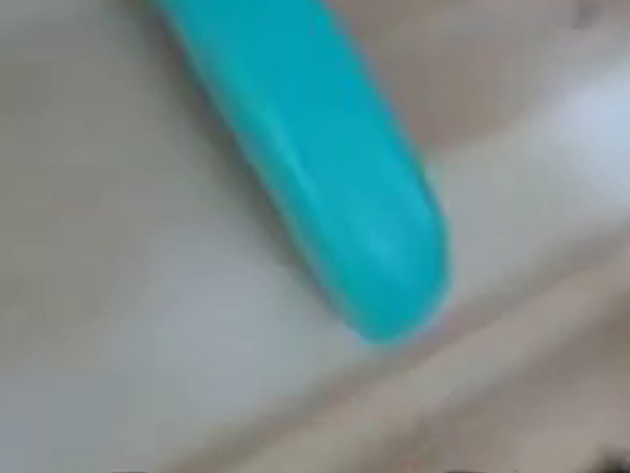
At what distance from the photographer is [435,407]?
0.702 feet

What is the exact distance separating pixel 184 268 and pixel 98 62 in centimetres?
3.7

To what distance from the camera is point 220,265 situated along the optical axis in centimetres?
15.4

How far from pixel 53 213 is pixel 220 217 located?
0.089 ft

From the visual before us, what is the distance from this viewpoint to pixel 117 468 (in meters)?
0.16

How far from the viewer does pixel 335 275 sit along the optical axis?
151 millimetres

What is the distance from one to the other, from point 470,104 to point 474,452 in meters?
0.09

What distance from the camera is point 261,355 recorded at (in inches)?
6.71

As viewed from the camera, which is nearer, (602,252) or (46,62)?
(46,62)

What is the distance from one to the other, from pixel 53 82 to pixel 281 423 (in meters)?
0.08

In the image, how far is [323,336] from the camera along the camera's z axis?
0.18 meters

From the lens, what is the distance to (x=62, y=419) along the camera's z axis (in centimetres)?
14.9

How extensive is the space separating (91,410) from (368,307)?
0.04 meters

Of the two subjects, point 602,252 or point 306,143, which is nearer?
point 306,143

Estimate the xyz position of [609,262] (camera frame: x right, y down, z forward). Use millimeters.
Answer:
(62, 6, 228)

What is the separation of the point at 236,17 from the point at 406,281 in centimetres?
5.1

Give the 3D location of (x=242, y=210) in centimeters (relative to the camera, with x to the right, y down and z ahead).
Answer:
(-1.1, -0.3, 15.2)

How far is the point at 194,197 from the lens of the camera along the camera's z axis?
145 mm

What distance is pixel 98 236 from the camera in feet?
0.45

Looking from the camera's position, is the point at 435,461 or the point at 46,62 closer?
the point at 46,62

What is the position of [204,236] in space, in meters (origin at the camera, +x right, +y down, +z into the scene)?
(-0.016, 0.000, 0.149)
